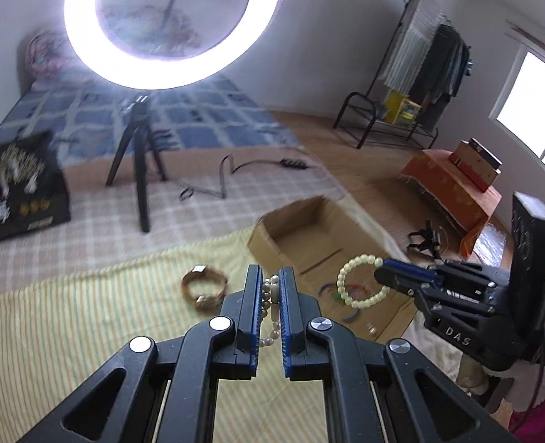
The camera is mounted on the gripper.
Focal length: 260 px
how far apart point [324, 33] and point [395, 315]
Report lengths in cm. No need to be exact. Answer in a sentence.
Point [395, 315] lies at a distance from point [324, 33] of about 191 cm.

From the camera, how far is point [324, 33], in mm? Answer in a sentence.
From the viewpoint of this photo, point [324, 33] is 1490 mm away.

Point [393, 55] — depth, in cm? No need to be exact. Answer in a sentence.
The camera sees point [393, 55] at a depth of 145 cm.

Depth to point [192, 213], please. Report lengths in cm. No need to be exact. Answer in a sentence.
Point [192, 213] has a depth from the camera of 42 cm.

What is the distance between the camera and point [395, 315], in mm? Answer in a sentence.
Point [395, 315] lies at roughly 381 mm from the camera.

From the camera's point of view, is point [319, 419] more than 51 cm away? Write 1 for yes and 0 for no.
0

